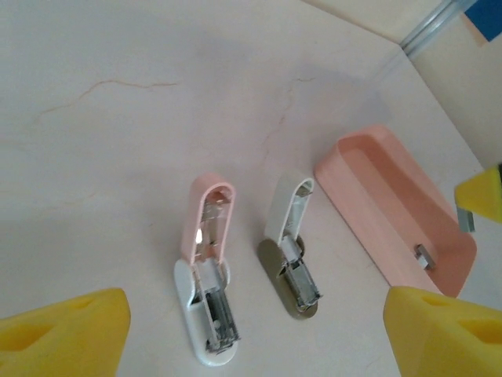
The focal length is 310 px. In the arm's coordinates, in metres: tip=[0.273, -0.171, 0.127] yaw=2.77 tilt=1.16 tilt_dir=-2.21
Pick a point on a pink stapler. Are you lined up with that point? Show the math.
Pink stapler: pixel (201, 271)
Spot straight below the gripper: (153, 354)
Error right in the picture ~ 0.015 m
Error up in the picture ~ 0.044 m
Picture right, in the arm's axes = (cos(yaw), sin(yaw)) = (cos(2.77), sin(2.77)) = (-0.932, 0.363)
Picture up, in the arm's axes = (-sin(yaw), cos(yaw)) = (-0.363, -0.932)
Move = error right * picture right + error up * picture up = 0.015 * (-0.932, 0.363) + 0.044 * (-0.363, -0.932) = (-0.030, -0.036) m
New position = tip + move = (0.273, -0.171) + (-0.030, -0.036) = (0.243, -0.207) m
Length of the move = sqrt((-0.030)**2 + (-0.036)**2) = 0.047 m
Lined up (within 0.02 m)? 0.047 >= 0.02, so no
